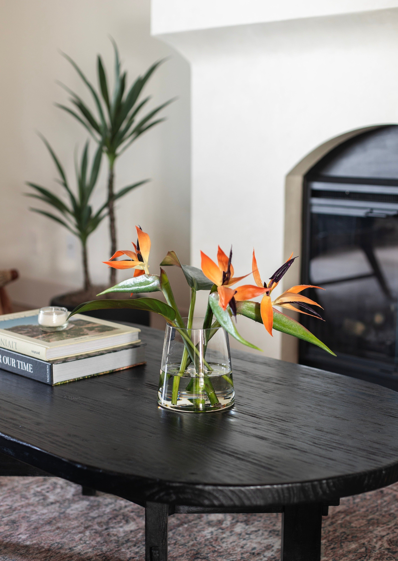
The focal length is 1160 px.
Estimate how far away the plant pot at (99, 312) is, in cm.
443.7
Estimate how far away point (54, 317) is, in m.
2.529
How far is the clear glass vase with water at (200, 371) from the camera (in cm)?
224.6
